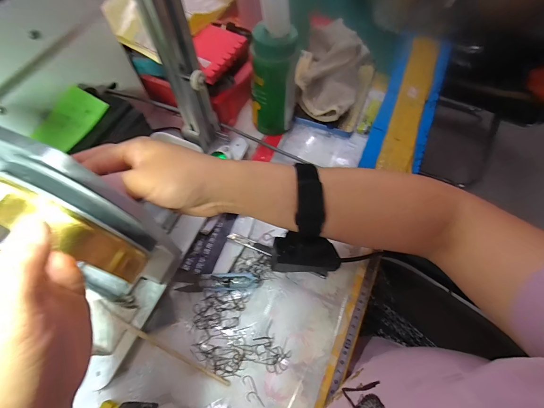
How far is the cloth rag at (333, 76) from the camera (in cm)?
44.8
